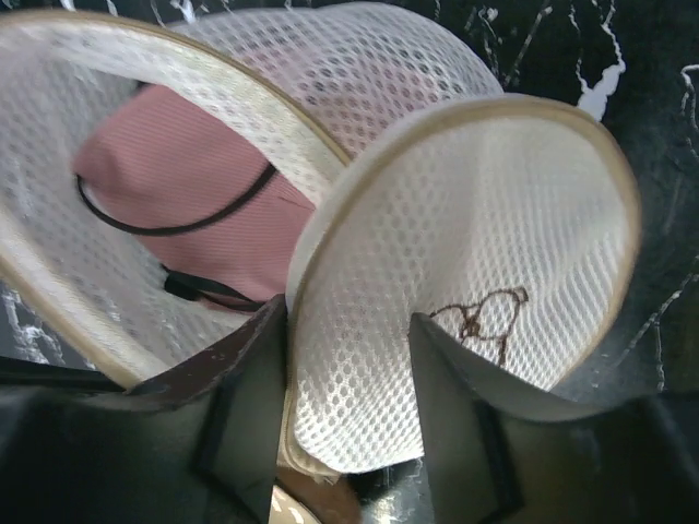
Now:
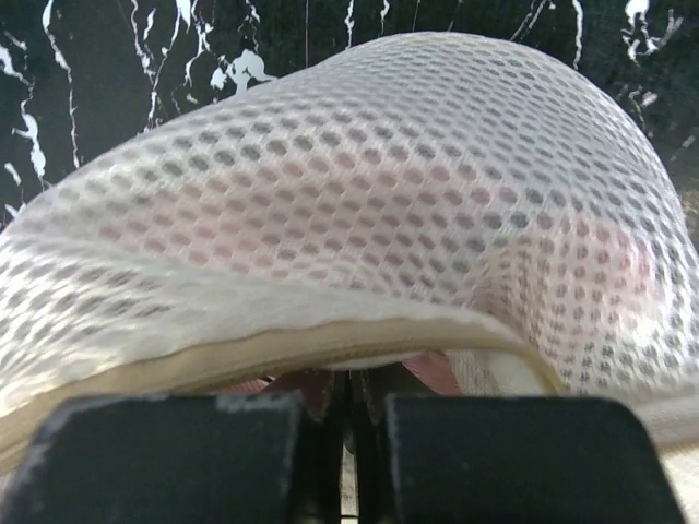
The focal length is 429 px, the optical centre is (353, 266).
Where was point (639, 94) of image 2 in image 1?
[486, 12]
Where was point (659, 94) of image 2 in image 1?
[500, 9]
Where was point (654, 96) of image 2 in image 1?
[497, 12]
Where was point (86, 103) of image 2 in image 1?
hidden
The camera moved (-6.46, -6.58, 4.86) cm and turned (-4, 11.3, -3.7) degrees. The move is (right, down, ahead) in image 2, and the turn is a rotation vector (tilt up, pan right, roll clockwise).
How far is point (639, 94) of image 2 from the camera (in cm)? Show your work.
Match in image 1: (486, 12)
Lens distortion: small
With the camera's turn undone = (486, 12) rotated by (4, -11.3, 3.7) degrees = (418, -11)
Parallax in x = 418 - 639 = -221 px
Pixels from centre = 418 - 353 = 65 px
Depth = (focal length * move right - pixels from centre * move ahead) / parallax = (429 * (-6.46) - 65 * 4.86) / (-221) = (-2771.34 - 315.9) / (-221) = -3087.24 / (-221) = 14.0 cm
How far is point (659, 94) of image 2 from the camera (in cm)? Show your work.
Match in image 1: (500, 9)
Lens distortion: small
With the camera's turn undone = (500, 9) rotated by (4, -11.3, 3.7) degrees = (431, -12)
Parallax in x = 431 - 659 = -228 px
Pixels from centre = 431 - 353 = 78 px
Depth = (focal length * move right - pixels from centre * move ahead) / parallax = (429 * (-6.46) - 78 * 4.86) / (-228) = (-2771.34 - 379.08) / (-228) = -3150.42 / (-228) = 13.8 cm
